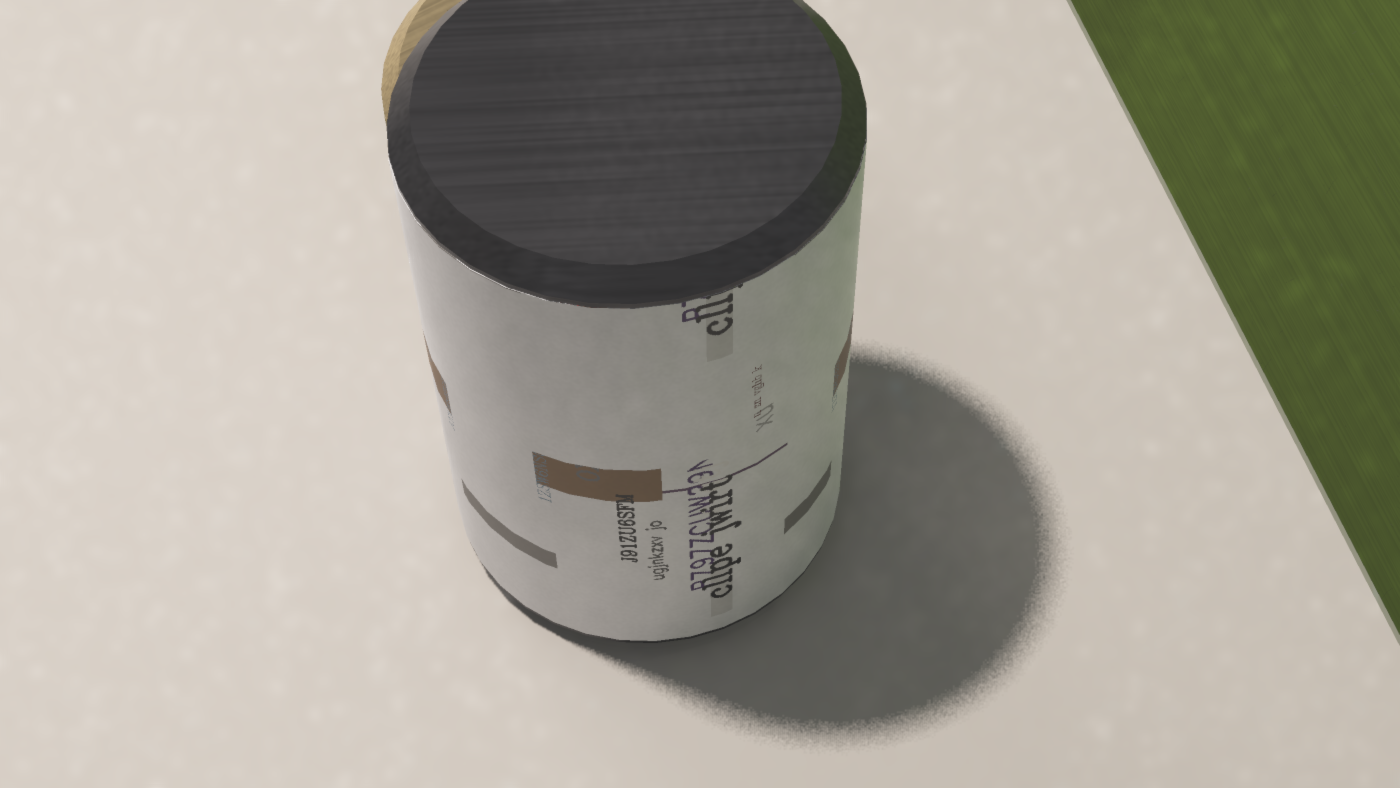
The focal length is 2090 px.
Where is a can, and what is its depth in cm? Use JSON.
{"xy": [636, 295], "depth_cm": 30.0}
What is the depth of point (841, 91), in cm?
31.9
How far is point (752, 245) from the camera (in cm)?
30.3
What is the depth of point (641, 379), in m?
0.32
